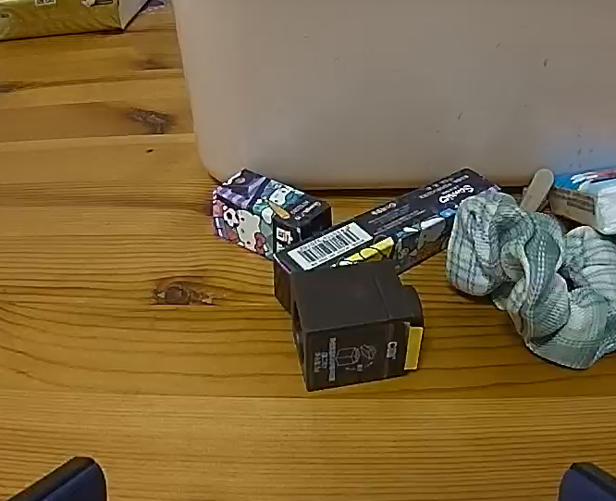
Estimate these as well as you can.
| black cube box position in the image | [358, 327] |
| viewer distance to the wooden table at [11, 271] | 0.308 metres |
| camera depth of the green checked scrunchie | 0.231 metres |
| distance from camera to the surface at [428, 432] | 0.235 metres |
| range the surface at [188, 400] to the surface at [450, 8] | 0.188 metres |
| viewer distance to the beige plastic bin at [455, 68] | 0.291 metres |
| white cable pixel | Not in this picture |
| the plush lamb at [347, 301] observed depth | Not in the image |
